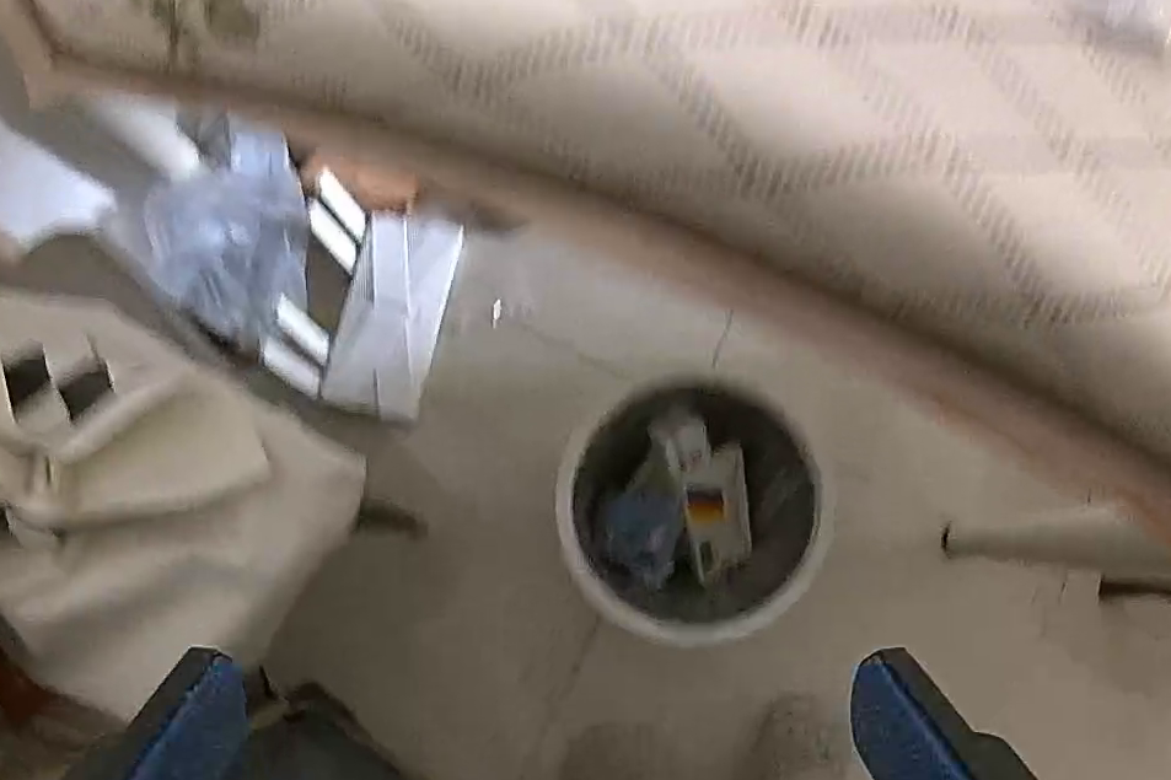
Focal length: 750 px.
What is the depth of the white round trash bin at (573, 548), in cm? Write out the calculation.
Physical size ≈ 25.4 cm
Opposite edges: (597, 608), (788, 417)
Size in the image = √((788 − 597)² + (608 − 417)²) = 270 px
Depth = focal length × physical size / size in the image = 750 × 25.4 / 270 = 70.6 cm
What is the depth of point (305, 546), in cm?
49.5
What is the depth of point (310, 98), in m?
0.251
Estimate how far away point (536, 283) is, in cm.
98.9
